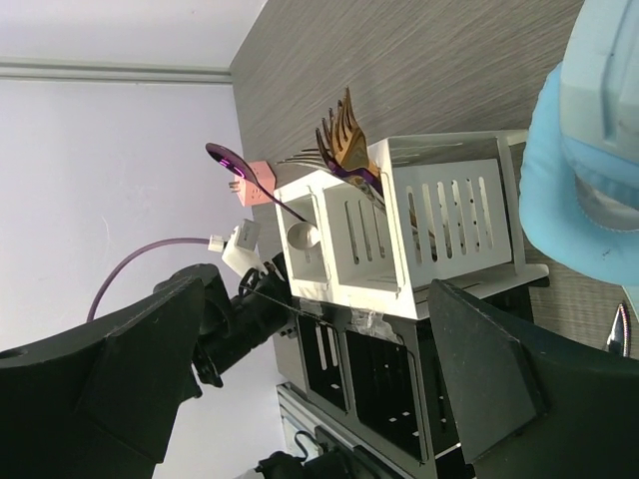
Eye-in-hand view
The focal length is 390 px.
Depth estimate for point 47,407, please. No need to be exact. Reply in plain English.
=> Somewhere near 65 mm.
Find out if point 405,451 is farther than 100 mm from the camera
=> yes
Does point 560,418 or point 421,203 sit farther from the camera? Reply in plain English.
=> Point 421,203 is further.
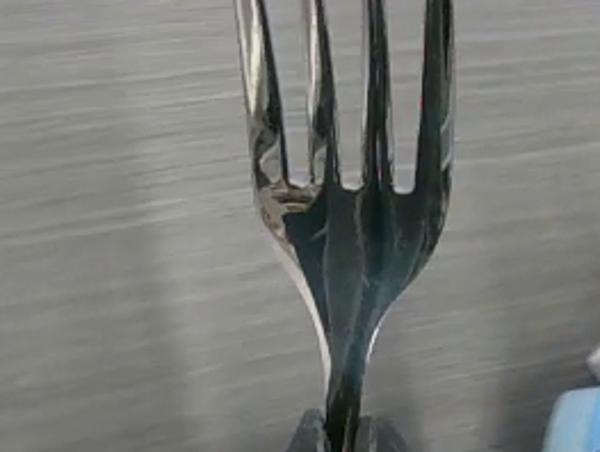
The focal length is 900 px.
Depth estimate for point 28,259, please. No need to be exact. Reply in plain English.
=> Somewhere near 363 mm.
Find out if point 199,101 is farther than 800 mm from the camera
=> no
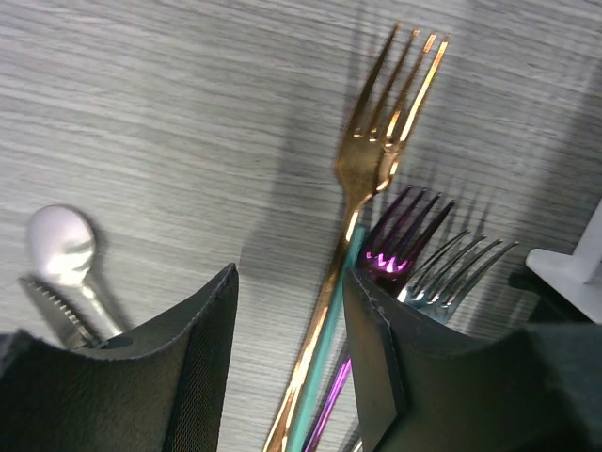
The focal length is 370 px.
Depth estimate for point 351,128, please. No need to be exact. Reply in plain English.
=> Somewhere near 135 mm.
Find out if point 391,42 is farther than 80 mm from the camera
=> yes
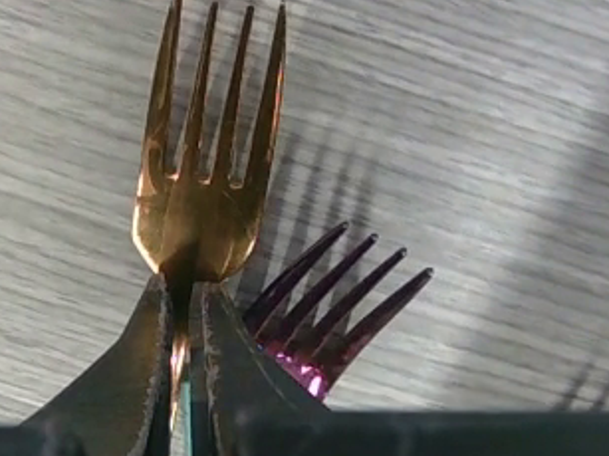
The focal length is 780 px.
Depth estimate for point 437,96, please. No need to be exact. Reply in plain English.
=> Somewhere near 139 mm.
Find out if point 159,114 is farther than 300 mm from the camera
=> no
